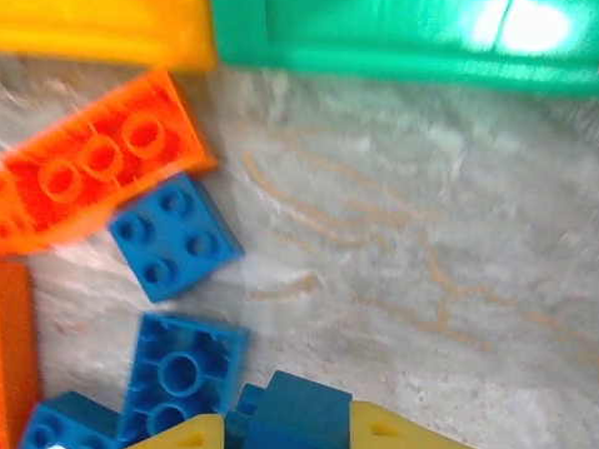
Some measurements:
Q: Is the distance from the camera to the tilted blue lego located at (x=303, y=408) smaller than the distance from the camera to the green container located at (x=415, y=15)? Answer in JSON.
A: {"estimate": true}
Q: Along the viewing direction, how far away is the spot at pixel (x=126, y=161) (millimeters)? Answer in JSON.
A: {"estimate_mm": 160}
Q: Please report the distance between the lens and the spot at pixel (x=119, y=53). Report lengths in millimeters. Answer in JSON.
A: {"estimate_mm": 149}
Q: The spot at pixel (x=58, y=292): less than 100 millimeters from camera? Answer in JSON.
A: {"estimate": false}
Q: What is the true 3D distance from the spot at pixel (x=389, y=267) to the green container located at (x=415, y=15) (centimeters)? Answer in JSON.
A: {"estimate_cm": 7.7}
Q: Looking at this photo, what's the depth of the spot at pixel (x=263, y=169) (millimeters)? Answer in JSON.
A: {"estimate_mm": 173}
